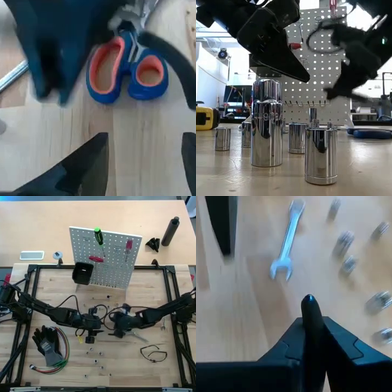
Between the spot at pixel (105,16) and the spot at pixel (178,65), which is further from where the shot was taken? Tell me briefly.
That's the spot at pixel (178,65).
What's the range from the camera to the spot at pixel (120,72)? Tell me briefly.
Looks like 0.227 m.
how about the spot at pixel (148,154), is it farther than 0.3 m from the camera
Nope
